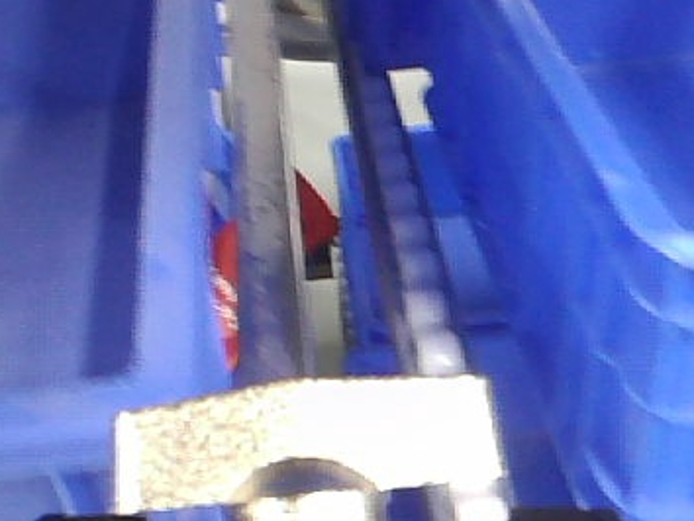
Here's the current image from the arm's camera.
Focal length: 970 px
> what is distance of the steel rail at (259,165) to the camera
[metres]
0.600 m.
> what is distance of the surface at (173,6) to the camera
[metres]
0.401 m.
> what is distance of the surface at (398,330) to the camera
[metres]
0.540 m.
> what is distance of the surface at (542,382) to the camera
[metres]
0.469 m.
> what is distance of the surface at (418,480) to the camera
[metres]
0.120 m.
